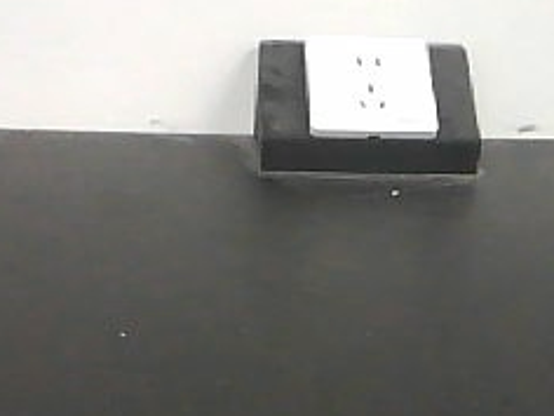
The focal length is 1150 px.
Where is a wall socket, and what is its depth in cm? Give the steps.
Pixel: (372, 88)
Endpoints: (308, 86), (433, 86)
Size in pixels = 433 − 308 = 125 px
Real size ≈ 8.5 cm
Distance from the camera = focal length × real size ÷ size in pixels = 1150 × 8.5 ÷ 125 = 78.2 cm
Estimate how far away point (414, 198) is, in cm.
73.4
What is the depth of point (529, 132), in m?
0.861
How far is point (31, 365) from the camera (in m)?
0.511
